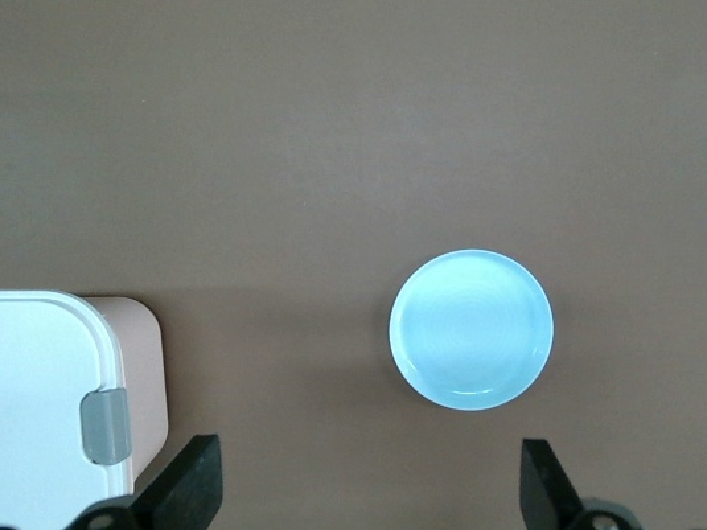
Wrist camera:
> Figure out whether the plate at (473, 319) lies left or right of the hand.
right
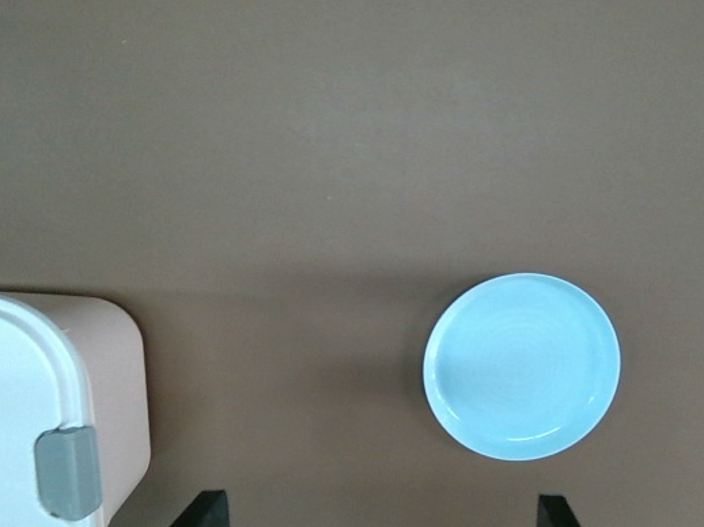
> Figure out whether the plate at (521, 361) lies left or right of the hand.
right
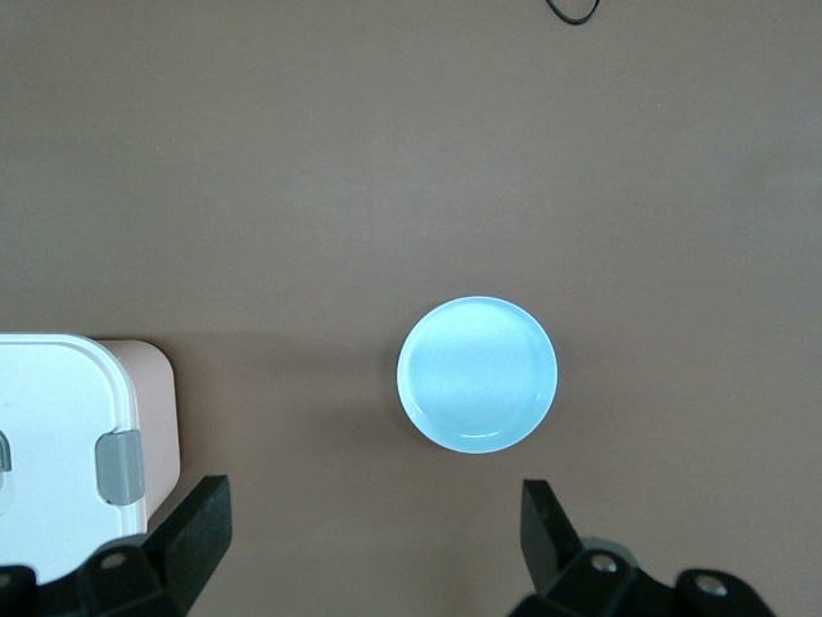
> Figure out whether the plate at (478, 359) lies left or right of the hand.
right
